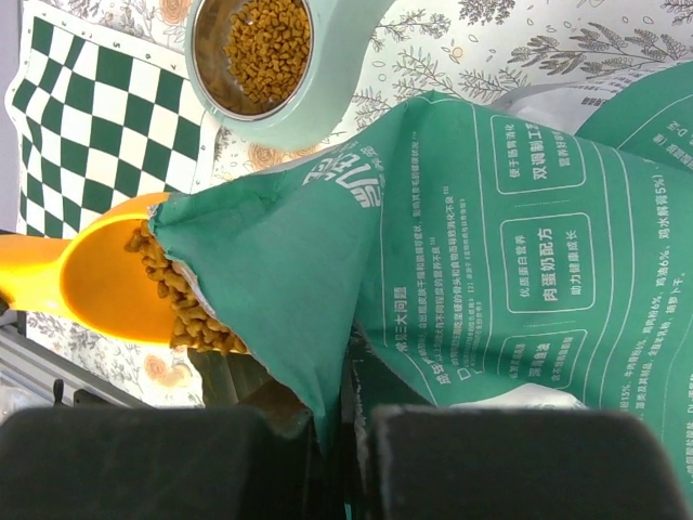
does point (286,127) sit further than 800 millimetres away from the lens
No
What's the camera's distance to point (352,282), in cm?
About 10.8 centimetres
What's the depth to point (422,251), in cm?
About 15.3 centimetres
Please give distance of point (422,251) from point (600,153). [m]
About 0.071 metres
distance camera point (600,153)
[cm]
About 16.1 centimetres
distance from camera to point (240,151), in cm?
About 45.8 centimetres
